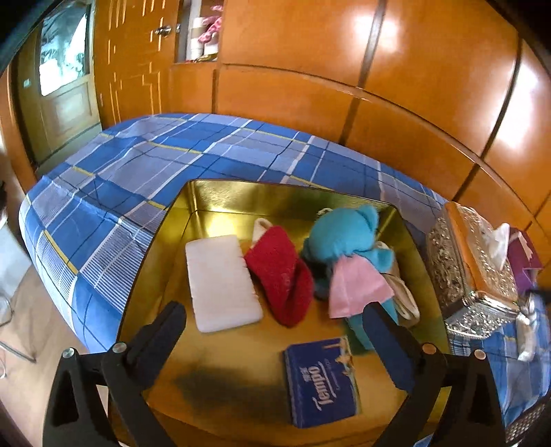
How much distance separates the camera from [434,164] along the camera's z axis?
0.415 metres

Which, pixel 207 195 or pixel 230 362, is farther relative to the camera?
pixel 207 195

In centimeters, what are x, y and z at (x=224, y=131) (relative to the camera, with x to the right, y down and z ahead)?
(-11.9, -26.0, 45.1)

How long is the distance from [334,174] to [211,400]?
391 mm

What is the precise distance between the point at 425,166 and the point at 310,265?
1.543 ft

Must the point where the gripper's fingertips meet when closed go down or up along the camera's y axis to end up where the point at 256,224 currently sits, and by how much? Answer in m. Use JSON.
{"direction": "up", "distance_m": 0.052}

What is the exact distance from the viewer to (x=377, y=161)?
0.486 metres

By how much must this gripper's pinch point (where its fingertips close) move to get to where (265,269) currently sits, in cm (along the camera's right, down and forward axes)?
(-0.8, -0.7, 6.7)

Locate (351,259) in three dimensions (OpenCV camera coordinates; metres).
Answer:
(0.077, 0.020, 0.200)

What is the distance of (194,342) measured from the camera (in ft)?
0.559

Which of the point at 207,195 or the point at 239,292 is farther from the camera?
the point at 207,195

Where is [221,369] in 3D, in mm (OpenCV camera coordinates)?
(-46, 116, 159)

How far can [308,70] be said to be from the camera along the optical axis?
1.266 ft

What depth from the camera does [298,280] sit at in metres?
0.190

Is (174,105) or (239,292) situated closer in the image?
(239,292)

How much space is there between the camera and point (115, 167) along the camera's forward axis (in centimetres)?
32.3

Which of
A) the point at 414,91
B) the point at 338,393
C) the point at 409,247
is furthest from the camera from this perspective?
the point at 414,91

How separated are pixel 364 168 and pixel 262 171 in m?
0.232

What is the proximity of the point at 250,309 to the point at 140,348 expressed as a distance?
0.392ft

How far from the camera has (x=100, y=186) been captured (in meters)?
0.283

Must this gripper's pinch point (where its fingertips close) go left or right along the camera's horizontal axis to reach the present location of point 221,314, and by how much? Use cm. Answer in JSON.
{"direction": "left", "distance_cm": 4.4}

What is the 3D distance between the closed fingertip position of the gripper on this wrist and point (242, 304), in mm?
57

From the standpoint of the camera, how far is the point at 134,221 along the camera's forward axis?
24.4cm

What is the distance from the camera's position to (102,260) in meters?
0.198

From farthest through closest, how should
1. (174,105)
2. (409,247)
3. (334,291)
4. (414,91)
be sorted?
(174,105), (414,91), (409,247), (334,291)

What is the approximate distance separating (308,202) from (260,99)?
0.406m

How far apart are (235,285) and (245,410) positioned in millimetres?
116
